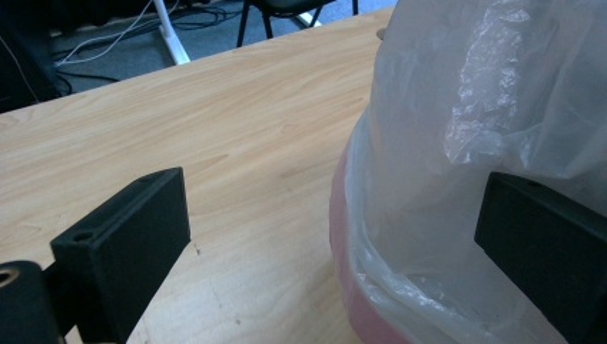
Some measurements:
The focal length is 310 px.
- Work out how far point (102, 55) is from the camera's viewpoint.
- 1.582 m
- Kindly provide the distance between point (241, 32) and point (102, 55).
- 0.909 m
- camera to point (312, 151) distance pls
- 0.324 m
